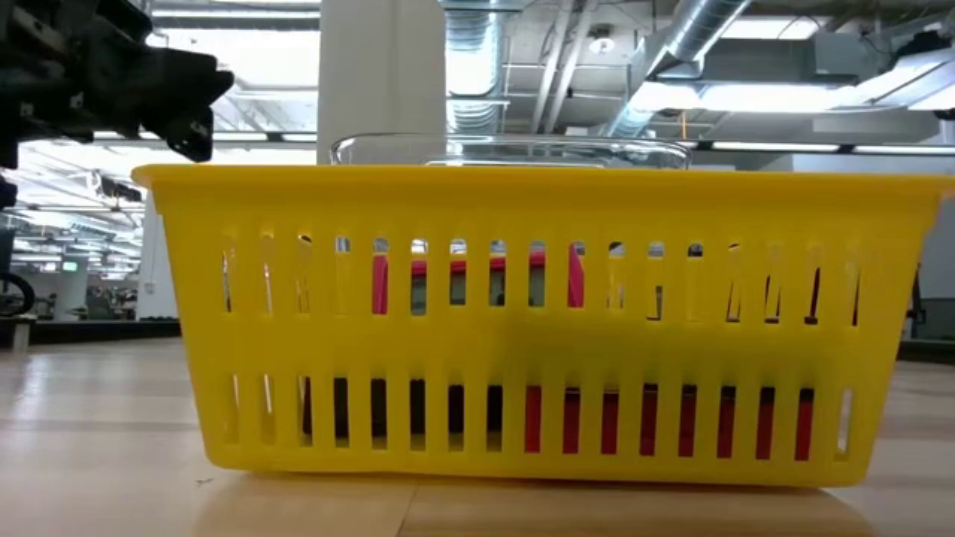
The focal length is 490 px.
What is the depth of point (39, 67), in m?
0.304
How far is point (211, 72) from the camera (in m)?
0.361
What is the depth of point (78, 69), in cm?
34.0
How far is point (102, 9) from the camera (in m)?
0.377
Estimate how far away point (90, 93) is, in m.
0.359
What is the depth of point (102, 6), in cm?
37.7
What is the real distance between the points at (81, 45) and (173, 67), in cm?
5.6
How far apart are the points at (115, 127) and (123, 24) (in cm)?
8.7
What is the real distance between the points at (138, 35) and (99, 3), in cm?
3.7
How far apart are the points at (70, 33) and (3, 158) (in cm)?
14.0
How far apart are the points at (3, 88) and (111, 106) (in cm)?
6.8
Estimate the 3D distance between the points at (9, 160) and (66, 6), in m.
0.137
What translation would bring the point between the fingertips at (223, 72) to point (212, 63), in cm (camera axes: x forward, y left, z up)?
-1.3, 0.1, 0.2
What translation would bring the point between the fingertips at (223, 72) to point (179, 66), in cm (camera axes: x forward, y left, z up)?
-1.7, 2.3, -0.2
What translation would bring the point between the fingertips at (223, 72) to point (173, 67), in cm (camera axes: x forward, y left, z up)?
-1.7, 2.7, -0.4
